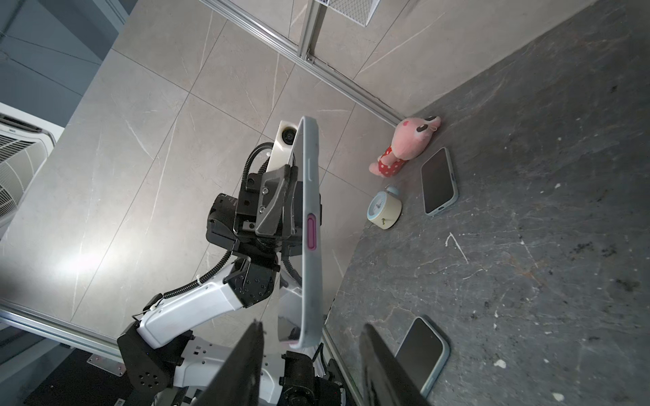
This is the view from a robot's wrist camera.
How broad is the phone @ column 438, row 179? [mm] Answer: 73mm
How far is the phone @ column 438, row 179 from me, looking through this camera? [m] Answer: 0.483m
